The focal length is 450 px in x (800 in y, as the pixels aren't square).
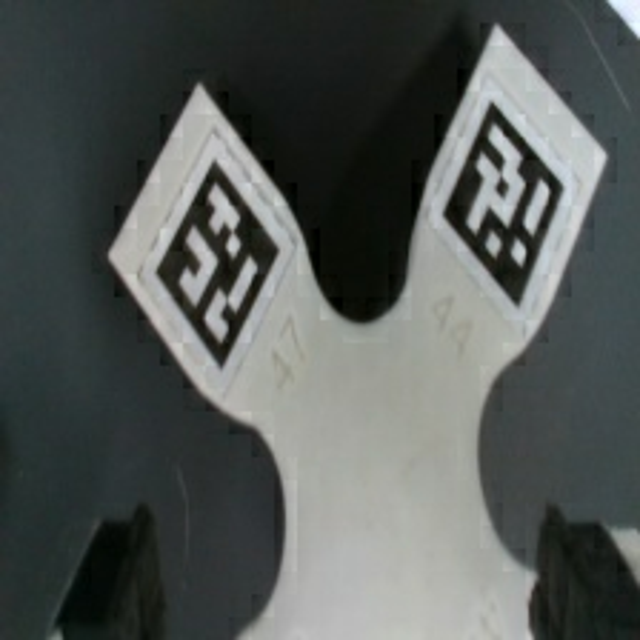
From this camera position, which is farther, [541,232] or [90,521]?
[90,521]

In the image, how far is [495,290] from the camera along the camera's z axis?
0.327 feet

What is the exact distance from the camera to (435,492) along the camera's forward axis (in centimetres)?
9.4

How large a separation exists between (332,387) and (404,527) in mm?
22

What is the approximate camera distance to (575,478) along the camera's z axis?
0.141 m

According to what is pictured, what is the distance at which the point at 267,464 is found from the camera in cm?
13.5

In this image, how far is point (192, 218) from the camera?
10.3cm

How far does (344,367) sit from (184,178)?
0.145 ft

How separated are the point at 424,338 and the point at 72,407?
0.325ft

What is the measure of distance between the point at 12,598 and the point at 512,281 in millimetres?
153

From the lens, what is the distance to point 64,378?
12.8 cm

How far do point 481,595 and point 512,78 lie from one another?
0.215 feet

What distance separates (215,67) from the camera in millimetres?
115

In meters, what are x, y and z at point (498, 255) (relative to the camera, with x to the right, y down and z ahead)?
(0.039, -0.007, 0.101)

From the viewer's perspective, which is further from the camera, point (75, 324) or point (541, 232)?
point (75, 324)

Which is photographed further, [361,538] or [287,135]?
[287,135]

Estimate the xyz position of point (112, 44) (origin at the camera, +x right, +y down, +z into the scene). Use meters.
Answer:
(-0.053, -0.038, 0.113)

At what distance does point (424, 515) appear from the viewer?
0.094m

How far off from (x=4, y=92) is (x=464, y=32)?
4.61 inches

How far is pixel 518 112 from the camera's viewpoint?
0.104 meters

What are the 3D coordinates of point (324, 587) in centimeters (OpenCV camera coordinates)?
(0.0, 3.1, 9.2)
